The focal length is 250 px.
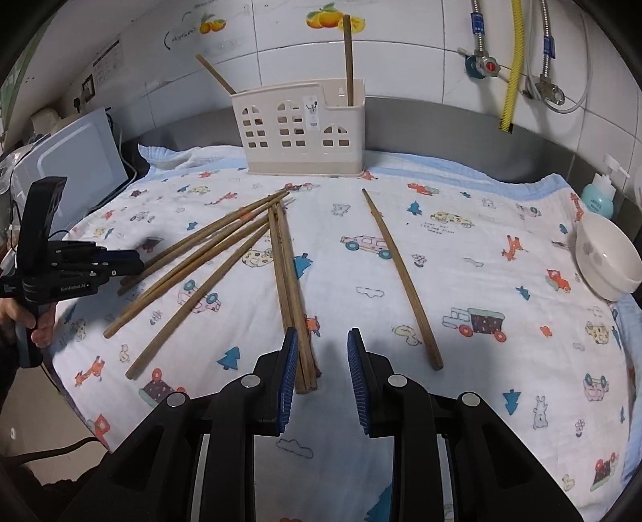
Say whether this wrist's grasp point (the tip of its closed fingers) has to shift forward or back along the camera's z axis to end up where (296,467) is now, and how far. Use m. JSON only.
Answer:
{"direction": "back", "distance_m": 0.022}

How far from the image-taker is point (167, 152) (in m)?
0.44

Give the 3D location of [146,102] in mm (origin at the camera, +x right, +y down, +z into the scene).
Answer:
(-442, -436, 395)

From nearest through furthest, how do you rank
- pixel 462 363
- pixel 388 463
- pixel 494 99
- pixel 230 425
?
pixel 230 425 → pixel 388 463 → pixel 462 363 → pixel 494 99

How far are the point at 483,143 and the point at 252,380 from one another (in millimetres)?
472

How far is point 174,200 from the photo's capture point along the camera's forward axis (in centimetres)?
34.5

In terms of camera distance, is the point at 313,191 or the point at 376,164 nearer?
the point at 313,191

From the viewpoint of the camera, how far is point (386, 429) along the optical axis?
65 mm

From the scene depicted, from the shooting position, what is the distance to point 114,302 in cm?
20.0

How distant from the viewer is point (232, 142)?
0.43m

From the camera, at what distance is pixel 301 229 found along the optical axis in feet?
0.83

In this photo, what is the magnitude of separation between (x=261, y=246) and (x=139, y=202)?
0.34 m

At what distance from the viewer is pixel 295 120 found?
28.8 cm

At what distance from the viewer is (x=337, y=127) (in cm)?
28.8

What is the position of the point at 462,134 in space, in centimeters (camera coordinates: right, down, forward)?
(24.4, -23.8, 32.3)

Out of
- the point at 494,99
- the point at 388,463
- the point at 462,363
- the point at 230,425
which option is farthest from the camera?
the point at 494,99

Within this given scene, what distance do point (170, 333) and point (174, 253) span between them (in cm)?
10.7

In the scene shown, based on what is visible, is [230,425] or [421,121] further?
[421,121]

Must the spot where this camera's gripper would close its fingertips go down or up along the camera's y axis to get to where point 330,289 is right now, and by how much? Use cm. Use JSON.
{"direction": "up", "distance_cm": 2.4}

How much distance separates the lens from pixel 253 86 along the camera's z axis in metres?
0.36

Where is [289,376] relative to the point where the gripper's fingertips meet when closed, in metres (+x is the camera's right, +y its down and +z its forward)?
(-0.013, 0.004, -0.039)

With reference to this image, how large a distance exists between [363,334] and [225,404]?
118mm

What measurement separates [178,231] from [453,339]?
1.055 feet

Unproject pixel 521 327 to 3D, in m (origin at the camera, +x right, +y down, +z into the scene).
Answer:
(0.166, 0.045, 0.150)

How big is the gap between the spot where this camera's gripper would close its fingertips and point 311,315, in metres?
0.05

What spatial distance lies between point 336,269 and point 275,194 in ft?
0.50

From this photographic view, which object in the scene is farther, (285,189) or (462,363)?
(285,189)
